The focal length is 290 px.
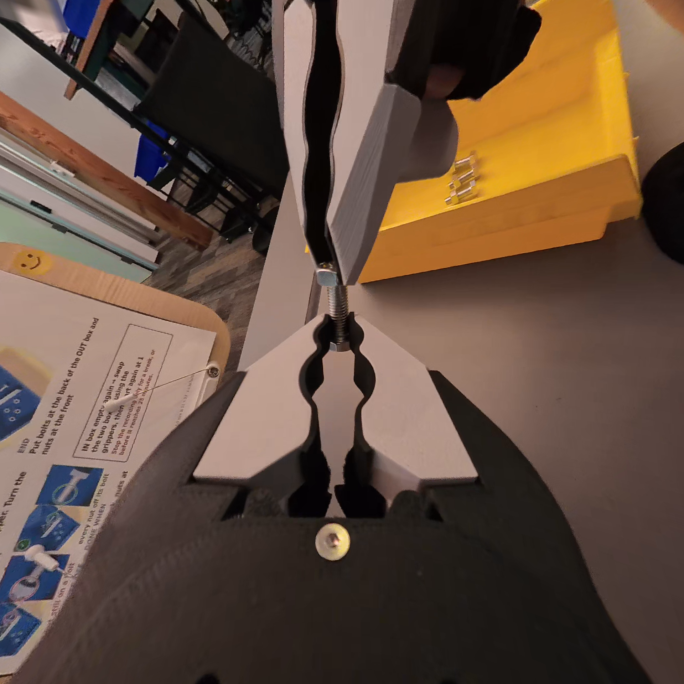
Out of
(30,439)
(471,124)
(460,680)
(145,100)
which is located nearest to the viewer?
(460,680)

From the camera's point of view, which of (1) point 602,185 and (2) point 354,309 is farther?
(2) point 354,309

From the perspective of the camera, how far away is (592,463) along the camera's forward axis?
212 millimetres

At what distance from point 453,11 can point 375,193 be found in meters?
0.05

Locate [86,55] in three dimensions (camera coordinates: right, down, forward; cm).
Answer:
(-135.7, -152.6, 152.6)

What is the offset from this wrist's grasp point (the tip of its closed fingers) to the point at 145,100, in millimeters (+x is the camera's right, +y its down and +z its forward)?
(-445, -533, 499)

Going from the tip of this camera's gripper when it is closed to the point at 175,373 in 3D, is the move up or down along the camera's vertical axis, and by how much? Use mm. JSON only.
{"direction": "down", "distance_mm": 47}

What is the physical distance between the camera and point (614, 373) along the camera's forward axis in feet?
0.73

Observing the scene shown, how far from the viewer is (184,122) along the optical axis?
2.293 feet

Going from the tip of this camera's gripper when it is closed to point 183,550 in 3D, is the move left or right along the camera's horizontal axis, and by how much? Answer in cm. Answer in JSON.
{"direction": "left", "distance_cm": 2.7}

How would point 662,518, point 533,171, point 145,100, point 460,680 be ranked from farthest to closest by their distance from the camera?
point 145,100 > point 533,171 > point 662,518 > point 460,680

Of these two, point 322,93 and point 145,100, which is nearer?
point 322,93

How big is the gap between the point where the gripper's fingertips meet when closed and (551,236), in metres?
0.23

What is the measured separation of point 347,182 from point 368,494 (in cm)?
29.7

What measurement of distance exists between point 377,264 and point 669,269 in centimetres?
25.1

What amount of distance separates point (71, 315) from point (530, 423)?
0.42 meters

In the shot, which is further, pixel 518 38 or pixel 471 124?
pixel 471 124

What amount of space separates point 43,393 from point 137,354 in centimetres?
7.2

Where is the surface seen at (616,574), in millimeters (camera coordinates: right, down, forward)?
(179, 151, 187)

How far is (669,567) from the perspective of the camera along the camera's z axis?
17.6 centimetres

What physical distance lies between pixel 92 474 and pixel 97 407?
0.06m

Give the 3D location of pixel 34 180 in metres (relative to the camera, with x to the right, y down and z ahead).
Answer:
(-3.482, -1.825, 3.248)

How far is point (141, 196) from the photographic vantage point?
2391mm

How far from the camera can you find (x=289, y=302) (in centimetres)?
50.5

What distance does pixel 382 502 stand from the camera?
0.947 ft

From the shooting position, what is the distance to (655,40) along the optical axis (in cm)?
29.2

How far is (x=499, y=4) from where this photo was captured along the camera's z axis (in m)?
0.08
